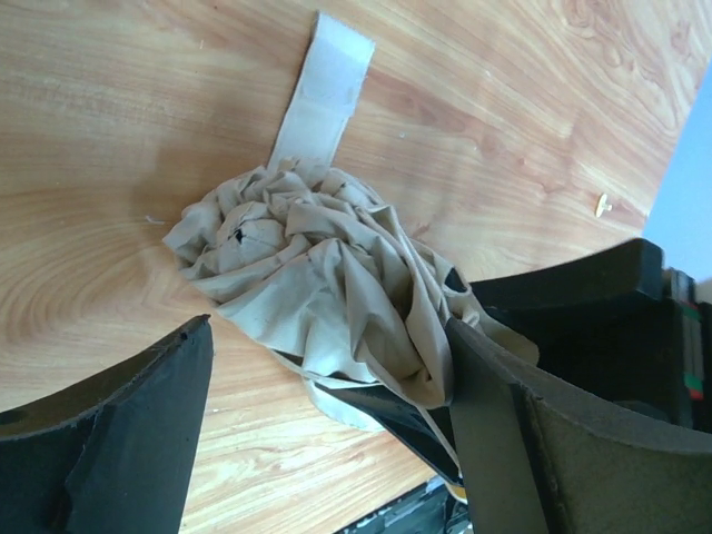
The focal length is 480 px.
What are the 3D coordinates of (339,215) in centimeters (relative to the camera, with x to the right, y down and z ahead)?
(-0.5, -1.5, 14.1)

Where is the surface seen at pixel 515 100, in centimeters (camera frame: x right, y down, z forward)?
(9.7, -10.1, 29.7)

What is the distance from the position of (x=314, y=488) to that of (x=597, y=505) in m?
0.239

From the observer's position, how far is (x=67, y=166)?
13.0cm

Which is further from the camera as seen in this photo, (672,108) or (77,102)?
(672,108)

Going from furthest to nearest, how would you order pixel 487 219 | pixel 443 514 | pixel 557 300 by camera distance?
pixel 443 514 → pixel 487 219 → pixel 557 300

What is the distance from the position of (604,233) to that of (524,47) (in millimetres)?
300

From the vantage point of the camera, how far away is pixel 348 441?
28.7 centimetres

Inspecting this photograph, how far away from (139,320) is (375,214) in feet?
0.291

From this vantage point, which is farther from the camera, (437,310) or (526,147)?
(526,147)

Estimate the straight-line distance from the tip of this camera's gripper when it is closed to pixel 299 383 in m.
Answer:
0.097

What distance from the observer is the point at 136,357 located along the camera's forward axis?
0.106 m

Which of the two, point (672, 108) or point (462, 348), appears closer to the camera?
point (462, 348)

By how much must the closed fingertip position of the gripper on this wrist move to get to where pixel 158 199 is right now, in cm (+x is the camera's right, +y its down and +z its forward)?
(-5.6, -4.1, 0.4)

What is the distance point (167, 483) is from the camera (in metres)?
0.105

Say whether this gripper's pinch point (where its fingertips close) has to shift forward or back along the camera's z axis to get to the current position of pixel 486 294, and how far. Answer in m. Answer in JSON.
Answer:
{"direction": "forward", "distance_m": 0.044}

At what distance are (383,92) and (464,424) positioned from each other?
14.7 cm

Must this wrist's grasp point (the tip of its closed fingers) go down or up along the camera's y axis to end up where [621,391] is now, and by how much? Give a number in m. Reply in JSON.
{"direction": "down", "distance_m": 0.021}

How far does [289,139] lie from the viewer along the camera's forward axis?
18.3cm

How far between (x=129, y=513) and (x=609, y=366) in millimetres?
150

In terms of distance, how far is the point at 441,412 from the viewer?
0.156 m

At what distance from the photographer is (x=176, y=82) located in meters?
0.146

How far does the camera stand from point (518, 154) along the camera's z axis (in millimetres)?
322

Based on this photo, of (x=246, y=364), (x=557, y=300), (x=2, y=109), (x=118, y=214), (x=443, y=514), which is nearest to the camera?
(x=2, y=109)

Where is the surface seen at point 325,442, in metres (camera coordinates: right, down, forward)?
(-0.017, 0.099, 0.268)

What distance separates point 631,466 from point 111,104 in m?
0.146

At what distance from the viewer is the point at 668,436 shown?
0.221ft
